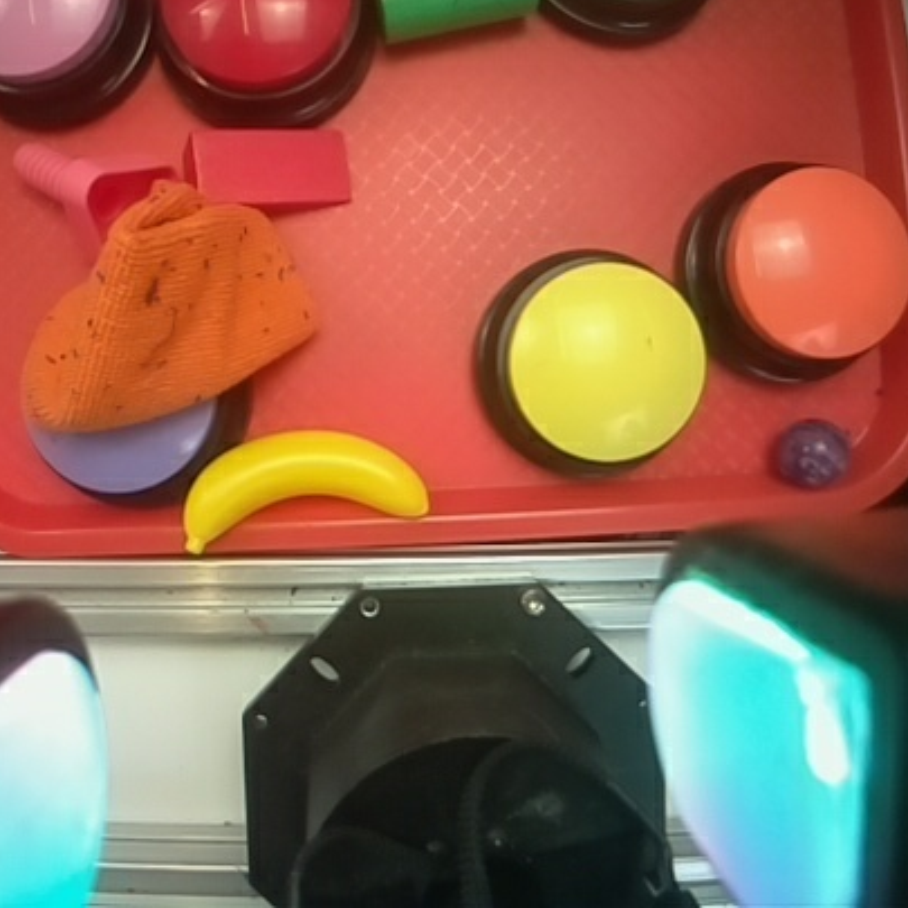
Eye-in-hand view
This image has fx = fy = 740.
If the pink bolt toy tows the yellow banana behind it, which way is the pair heading in the image, right or left?
Left
Suppose a robot labels objects in order along a horizontal pass, and the orange button at <814, 263> gets a later label than the red block at <267, 169>. Did it start at the right or left?
Left
Suppose the purple button at <131, 456> is rotated so it points at the yellow button at <604, 357>. Does it then point right or left in the camera's view?
Right
To crop the yellow banana out of the photo while keeping the red block at <267, 169>, which edge should you trim from: top or bottom?
Bottom
In the camera's view, which way would the yellow banana need to slide to line up with the yellow button at <604, 357>: left or right?
Right
Which of the red button at <263, 7> or the purple button at <131, 456> leaves more empty space between itself and the top of the image?
The purple button
